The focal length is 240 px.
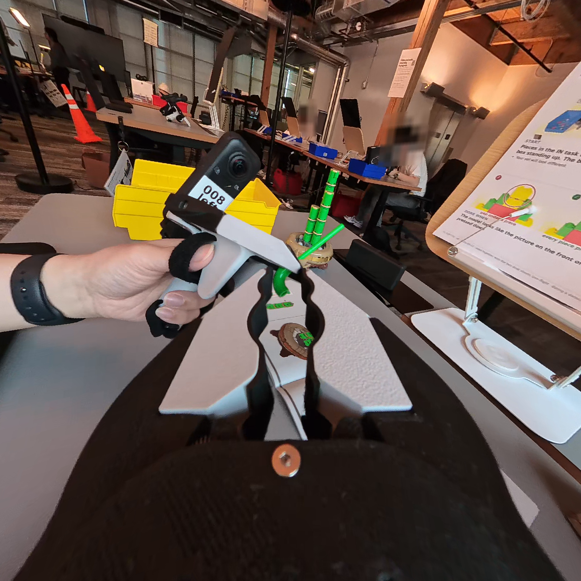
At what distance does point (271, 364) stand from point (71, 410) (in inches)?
7.15

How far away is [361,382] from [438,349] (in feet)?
1.264

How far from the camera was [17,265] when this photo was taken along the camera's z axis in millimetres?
189

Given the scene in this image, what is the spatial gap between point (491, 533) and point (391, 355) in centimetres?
4.2

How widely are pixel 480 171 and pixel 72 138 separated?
221.74 inches

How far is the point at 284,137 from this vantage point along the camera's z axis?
3.632m

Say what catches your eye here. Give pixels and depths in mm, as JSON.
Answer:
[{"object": "grey table", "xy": [62, 377], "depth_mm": 227}, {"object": "bamboo model", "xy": [317, 226], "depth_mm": 455}, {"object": "white stand", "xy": [503, 361], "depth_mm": 369}, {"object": "black box", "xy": [374, 267], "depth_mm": 514}]

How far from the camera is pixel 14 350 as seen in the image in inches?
9.35

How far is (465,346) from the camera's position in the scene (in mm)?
394

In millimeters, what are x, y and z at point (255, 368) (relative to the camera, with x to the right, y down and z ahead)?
(-11, 24, 74)

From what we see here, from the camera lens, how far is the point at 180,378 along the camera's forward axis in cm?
7.2

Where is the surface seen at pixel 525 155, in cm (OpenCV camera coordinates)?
(30.2, -17.4, 31.4)

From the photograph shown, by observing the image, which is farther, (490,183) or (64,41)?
(64,41)

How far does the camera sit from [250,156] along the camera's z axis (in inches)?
9.41

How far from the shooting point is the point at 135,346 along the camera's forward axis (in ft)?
0.883

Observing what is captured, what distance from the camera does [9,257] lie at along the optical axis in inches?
7.72

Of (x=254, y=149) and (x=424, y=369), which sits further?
(x=254, y=149)

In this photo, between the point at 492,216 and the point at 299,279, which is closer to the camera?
the point at 299,279
